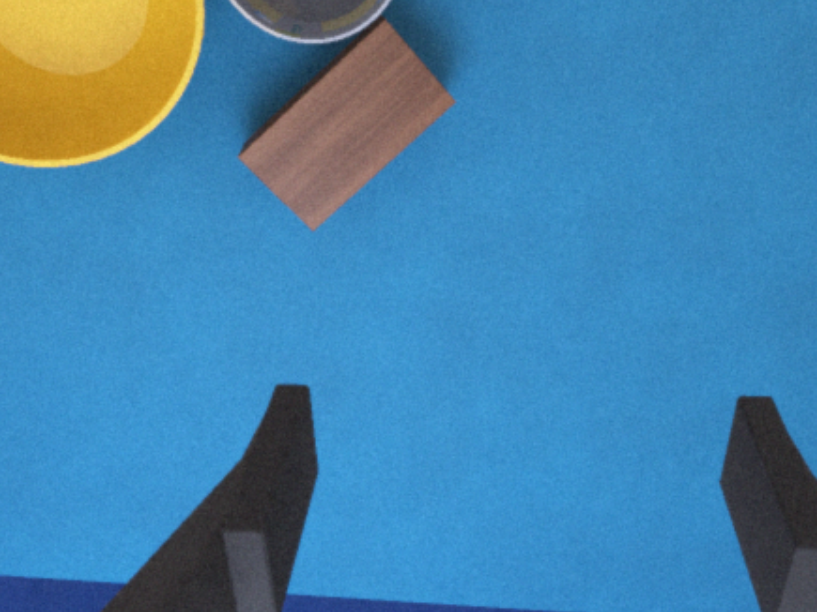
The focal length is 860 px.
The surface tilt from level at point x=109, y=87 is 46°.
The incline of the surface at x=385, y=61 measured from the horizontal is 0°.
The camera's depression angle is 68°.
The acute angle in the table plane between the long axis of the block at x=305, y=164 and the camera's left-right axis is 42°.
